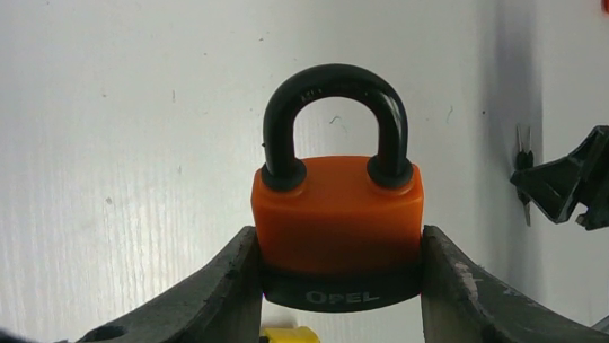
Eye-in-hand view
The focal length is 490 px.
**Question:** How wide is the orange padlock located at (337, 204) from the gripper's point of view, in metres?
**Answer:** Roughly 0.043 metres.

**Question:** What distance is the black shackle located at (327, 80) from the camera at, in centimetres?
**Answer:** Roughly 10.5 centimetres.

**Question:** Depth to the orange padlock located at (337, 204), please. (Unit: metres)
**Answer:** Roughly 0.121 metres.

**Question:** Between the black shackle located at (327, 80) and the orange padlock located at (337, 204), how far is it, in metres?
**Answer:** Roughly 0.032 metres.

